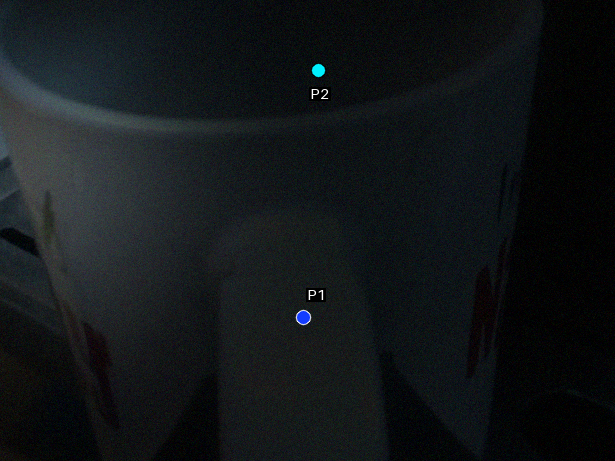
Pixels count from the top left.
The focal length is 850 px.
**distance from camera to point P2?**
0.167 meters

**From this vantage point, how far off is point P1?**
0.087 meters

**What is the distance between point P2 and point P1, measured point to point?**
0.089 meters

